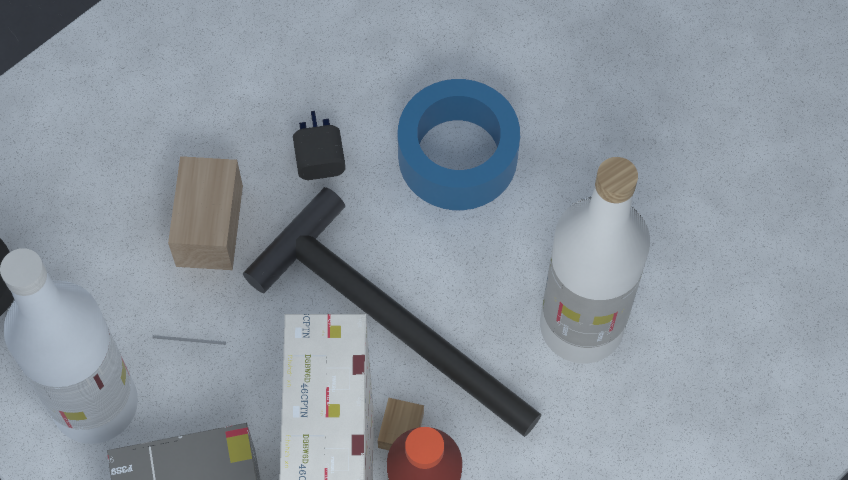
Straight-line distance, the block located at x=398, y=421 to the spot at x=711, y=190? About 37cm
what's the real distance the bottle located at x=66, y=352 to the charger located at x=318, y=150 About 35cm
Distance of the bottle located at x=66, y=352 from the lens? About 131cm
